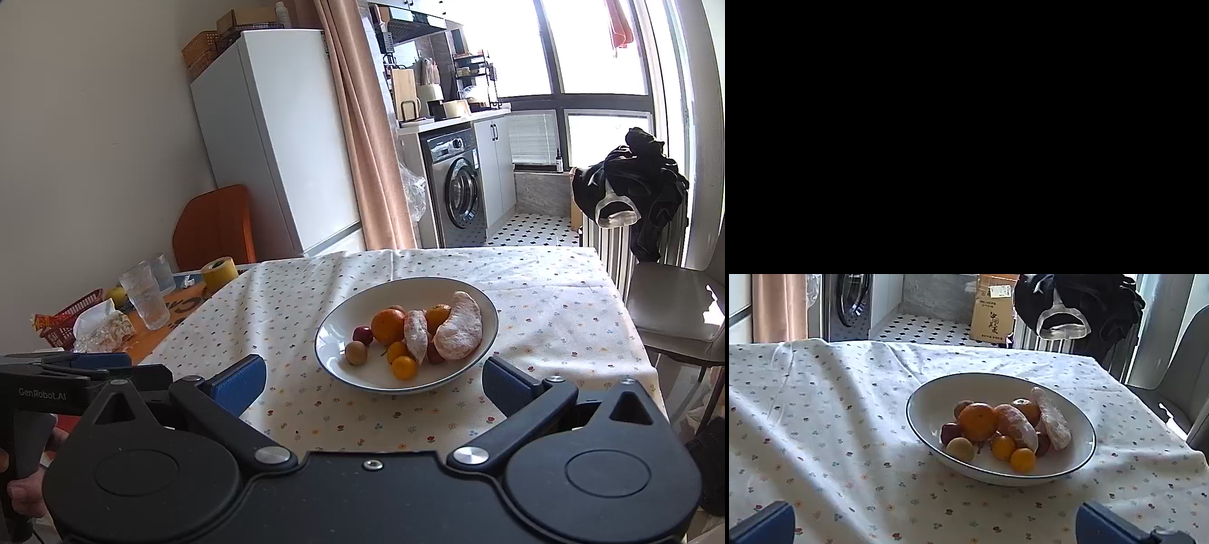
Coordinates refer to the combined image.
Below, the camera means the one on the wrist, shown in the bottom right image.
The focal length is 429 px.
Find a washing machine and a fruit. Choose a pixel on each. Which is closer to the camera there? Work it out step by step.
Washing machine: pixel (849, 281), depth: about 200.4 cm
Fruit: pixel (1002, 429), depth: about 46.2 cm
Depths: 46.2 < 200.4
Answer: fruit
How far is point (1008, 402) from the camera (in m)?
0.537
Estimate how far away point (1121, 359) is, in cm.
145.5
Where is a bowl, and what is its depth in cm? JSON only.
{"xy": [1080, 435], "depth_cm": 46.9}
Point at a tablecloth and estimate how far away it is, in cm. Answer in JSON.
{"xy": [826, 456], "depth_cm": 43.3}
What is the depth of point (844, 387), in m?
0.551
